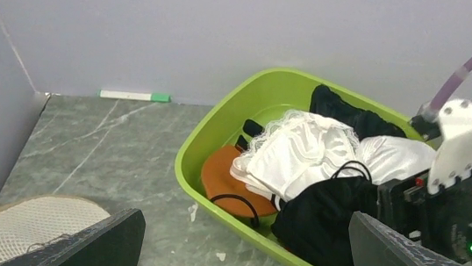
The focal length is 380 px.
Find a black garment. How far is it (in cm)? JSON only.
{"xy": [312, 220], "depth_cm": 42.8}
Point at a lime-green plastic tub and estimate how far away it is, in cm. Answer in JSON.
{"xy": [276, 90], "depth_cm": 60.5}
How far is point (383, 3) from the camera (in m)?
0.502
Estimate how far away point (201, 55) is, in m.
0.588
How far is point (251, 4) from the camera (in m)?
0.518
